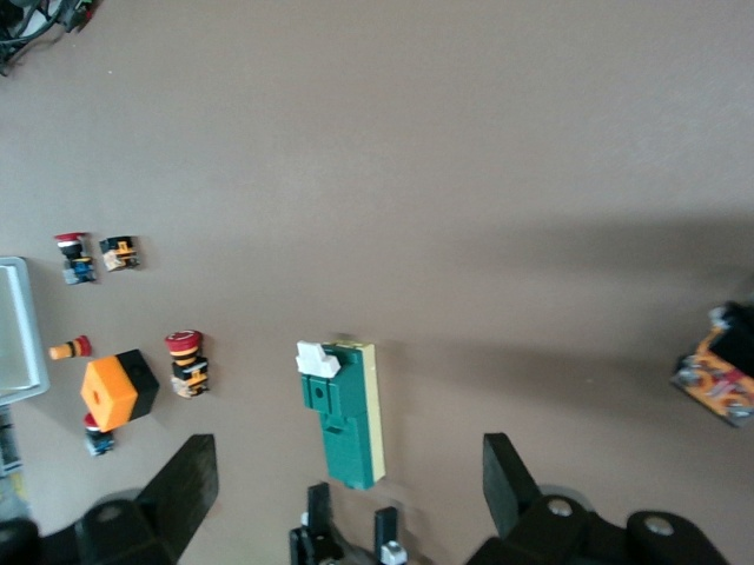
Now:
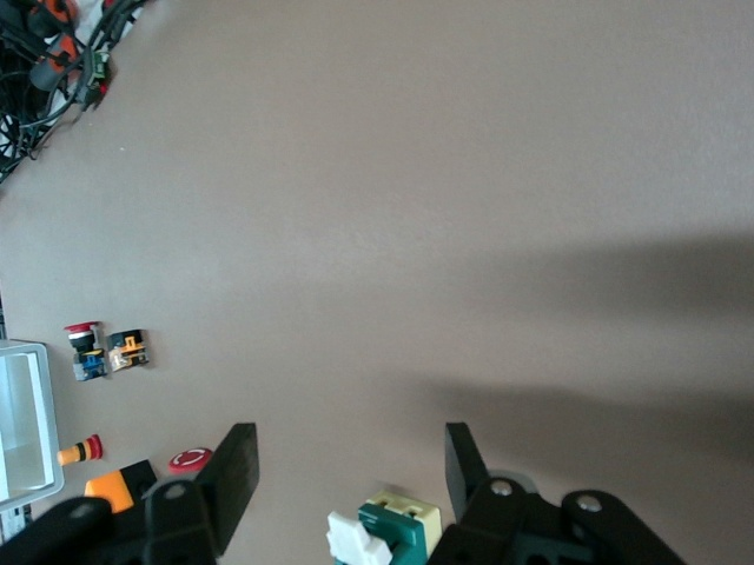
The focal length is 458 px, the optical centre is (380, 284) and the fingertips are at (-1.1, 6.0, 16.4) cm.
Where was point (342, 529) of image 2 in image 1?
[307, 349]
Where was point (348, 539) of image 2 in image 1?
[311, 355]
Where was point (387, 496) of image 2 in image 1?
[338, 340]
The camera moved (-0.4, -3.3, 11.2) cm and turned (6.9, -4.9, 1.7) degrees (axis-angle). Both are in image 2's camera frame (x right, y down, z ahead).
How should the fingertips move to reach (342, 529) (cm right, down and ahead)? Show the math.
Match in image 1: (307, 349)
Lens distortion: small
With the camera's turn undone = (307, 349) rotated by (-6.9, 4.9, -1.7) degrees = (348, 407)
Parallax in y = 407 - 529 = -122 px
Pixels from centre = 407 - 284 = 123 px
Depth = (focal length × move down - pixels from centre × move ahead) / parallax = (458 × (-3.3) - 123 × 11.2) / (-122) = (-1511.4 - 1377.6) / (-122) = -2889 / (-122) = 23.7 cm
Right of the camera = (x - centre x) × depth / focal length = (342 - 380) × 23.7 / 458 = -2.0 cm
Down from the camera = (y - centre y) × depth / focal length = (529 - 284) × 23.7 / 458 = 12.7 cm
From the fingertips = (right, down, depth) - fingertips = (-2.0, 12.7, 23.7) - (-1.1, 6.0, 16.4) = (-0.9, 6.7, 7.3) cm
Is that point where the fingertips would close? no
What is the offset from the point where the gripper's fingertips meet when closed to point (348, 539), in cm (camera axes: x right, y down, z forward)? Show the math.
Match in image 1: (311, 355)
Lens distortion: small
With the camera's turn undone = (311, 355) rotated by (-6.9, 4.9, -1.7) degrees = (352, 413)
Parallax in y = 413 - 539 = -126 px
Pixels from centre = 413 - 284 = 129 px
Depth = (focal length × move down - pixels from centre × move ahead) / parallax = (458 × (-3.3) - 129 × 11.2) / (-126) = (-1511.4 - 1444.8) / (-126) = -2956.2 / (-126) = 23.5 cm
Right of the camera ≈ -1.7 cm
Down from the camera ≈ 13.3 cm
From the fingertips = (right, down, depth) - fingertips = (-1.7, 13.3, 23.5) - (-1.1, 6.0, 16.4) = (-0.6, 7.3, 7.1) cm
Is that point where the fingertips would close? no
